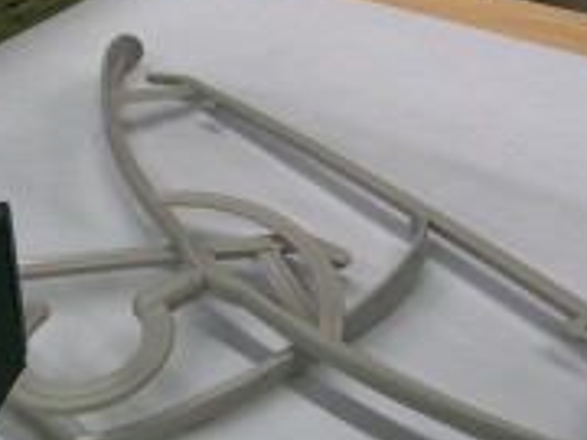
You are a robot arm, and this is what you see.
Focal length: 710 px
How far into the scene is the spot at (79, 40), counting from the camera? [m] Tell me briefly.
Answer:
Looking through the camera, the spot at (79, 40) is about 0.494 m away.
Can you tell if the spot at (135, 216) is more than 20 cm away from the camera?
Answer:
yes
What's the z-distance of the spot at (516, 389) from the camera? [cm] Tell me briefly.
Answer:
The spot at (516, 389) appears at a camera distance of 26.7 cm.
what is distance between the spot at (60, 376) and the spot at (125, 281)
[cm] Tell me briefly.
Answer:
The spot at (60, 376) and the spot at (125, 281) sit about 5.2 cm from each other.
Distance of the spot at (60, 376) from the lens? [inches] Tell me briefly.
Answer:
Seen from the camera, the spot at (60, 376) lies at a depth of 11.1 in.
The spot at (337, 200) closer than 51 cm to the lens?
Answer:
yes
